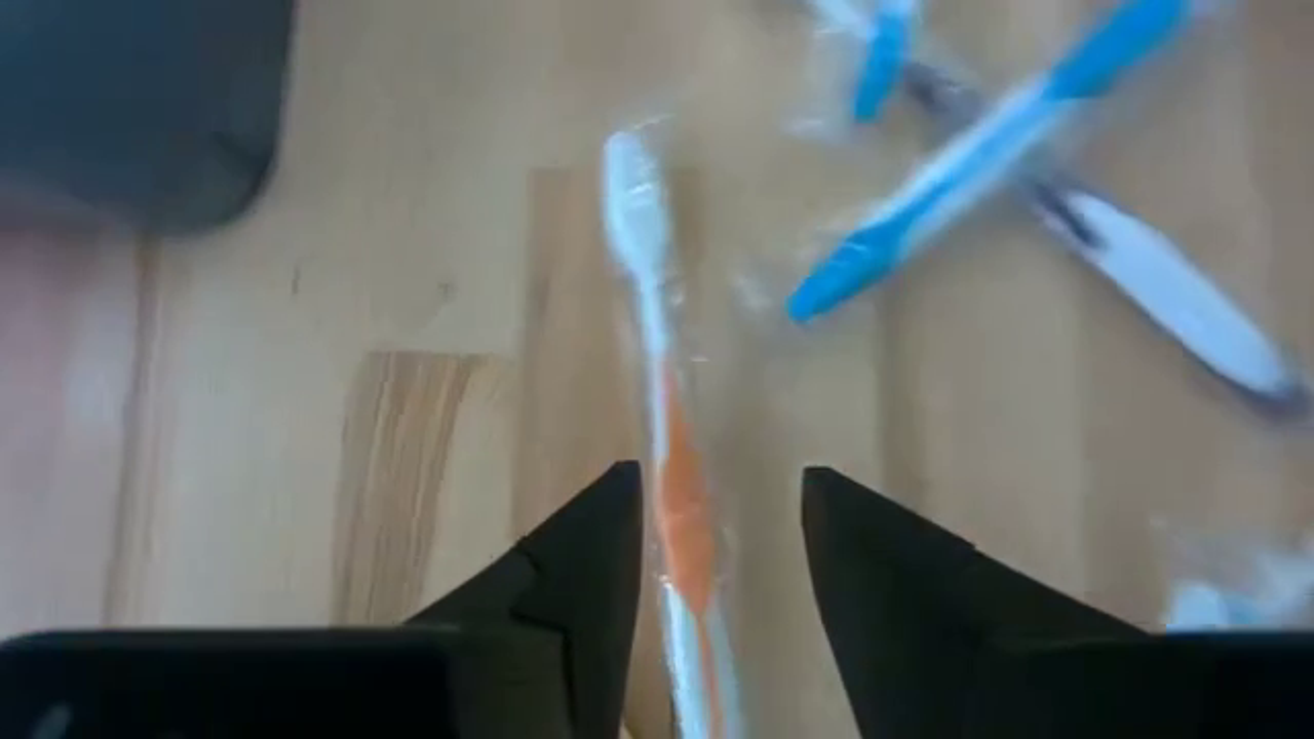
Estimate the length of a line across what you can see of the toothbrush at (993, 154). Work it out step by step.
Physical size ≈ 1.3 cm
Endpoints: (970, 127), (1008, 173)
Size in pixels = √((1008 − 970)² + (173 − 127)²) = 60 px
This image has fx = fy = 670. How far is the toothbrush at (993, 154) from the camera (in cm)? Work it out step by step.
Distance = focal length × physical size ÷ size in pixels = 670 × 1.3 ÷ 60 = 14.5 cm
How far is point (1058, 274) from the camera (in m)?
0.156
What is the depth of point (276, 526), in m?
0.160
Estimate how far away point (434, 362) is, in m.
0.162
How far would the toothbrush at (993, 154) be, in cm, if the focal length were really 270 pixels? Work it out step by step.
Distance = focal length × physical size ÷ size in pixels = 270 × 1.3 ÷ 60 = 5.8 cm
